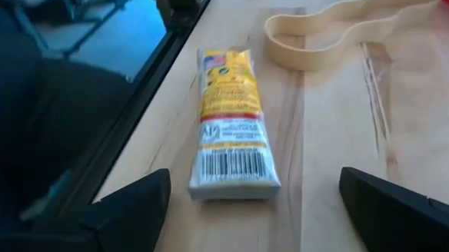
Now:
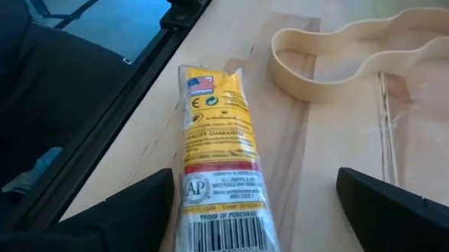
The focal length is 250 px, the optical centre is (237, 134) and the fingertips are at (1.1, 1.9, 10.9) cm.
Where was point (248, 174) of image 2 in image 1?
[252, 122]
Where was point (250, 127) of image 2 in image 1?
[255, 90]
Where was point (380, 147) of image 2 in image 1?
[368, 97]
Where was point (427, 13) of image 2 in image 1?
out of view
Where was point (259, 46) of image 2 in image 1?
[254, 35]
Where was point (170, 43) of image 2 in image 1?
[176, 41]
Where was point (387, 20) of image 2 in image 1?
out of view
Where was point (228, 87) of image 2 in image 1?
[237, 60]
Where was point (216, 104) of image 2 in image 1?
[227, 72]
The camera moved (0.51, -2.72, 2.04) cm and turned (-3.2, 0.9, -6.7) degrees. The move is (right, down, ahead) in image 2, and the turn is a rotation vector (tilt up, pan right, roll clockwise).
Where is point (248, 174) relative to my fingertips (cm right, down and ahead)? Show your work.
Same point in image 1: (252, 122)
Lens distortion: small
Without the rotation = (252, 122) rotated by (3.2, -0.9, 6.7) degrees = (250, 110)
Disparity in y = 110 − 174 = -64 px
Pixels from centre = 110 − 134 = -24 px
Depth = (focal length × move down − pixels from centre × move ahead) ÷ disparity = (250 × (-2.72) − (-24) × 2.04) ÷ (-64) = (-680 − (-48.96)) ÷ (-64) = -631.04 ÷ (-64) = 9.9 cm
Right of the camera = (x − centre x) × depth ÷ focal length = (248 − 237) × 9.9 ÷ 250 = 0.4 cm
Down from the camera = (y − centre y) × depth ÷ focal length = (174 − 134) × 9.9 ÷ 250 = 1.6 cm
From the fingertips = (right, down, depth) − fingertips = (0.4, 1.6, 9.9) − (1.1, 1.9, 10.9) = (-0.7, -0.3, -1.0) cm
Between the fingers? yes
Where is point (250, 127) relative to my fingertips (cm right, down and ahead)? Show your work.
Same point in image 1: (255, 90)
Lens distortion: small
Without the rotation = (255, 90) rotated by (3.2, -0.9, 6.7) degrees = (257, 78)
Disparity in y = 78 − 127 = -49 px
Pixels from centre = 78 − 134 = -56 px
Depth = (focal length × move down − pixels from centre × move ahead) ÷ disparity = (250 × (-2.72) − (-56) × 2.04) ÷ (-49) = (-680 − (-114.24)) ÷ (-49) = -565.76 ÷ (-49) = 11.5 cm
Right of the camera = (x − centre x) × depth ÷ focal length = (250 − 237) × 11.5 ÷ 250 = 0.6 cm
Down from the camera = (y − centre y) × depth ÷ focal length = (127 − 134) × 11.5 ÷ 250 = -0.3 cm
From the fingertips = (right, down, depth) − fingertips = (0.6, -0.3, 11.5) − (1.1, 1.9, 10.9) = (-0.5, -2.2, 0.6) cm
Between the fingers? maybe
